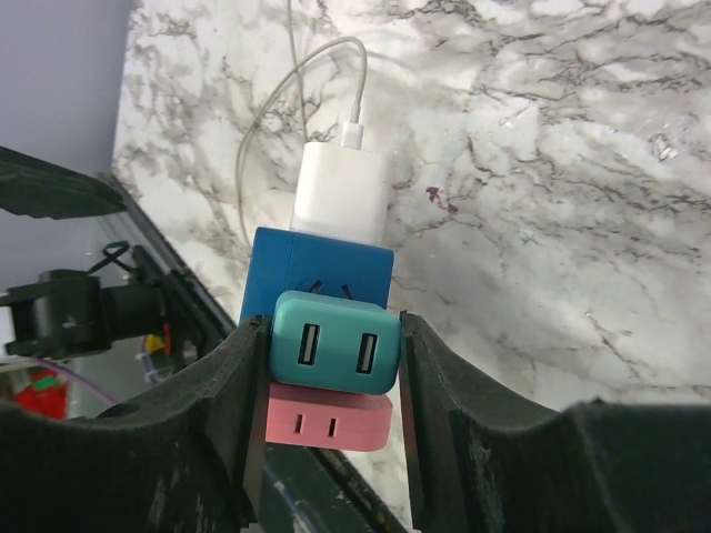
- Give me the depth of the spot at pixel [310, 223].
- 19 cm
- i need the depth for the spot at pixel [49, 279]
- 43 cm
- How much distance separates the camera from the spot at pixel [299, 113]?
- 34 cm
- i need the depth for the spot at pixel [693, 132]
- 17 cm
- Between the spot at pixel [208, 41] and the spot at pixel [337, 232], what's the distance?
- 34 cm
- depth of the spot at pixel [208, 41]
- 42 cm
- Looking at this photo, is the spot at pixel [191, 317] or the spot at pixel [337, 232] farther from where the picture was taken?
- the spot at pixel [191, 317]
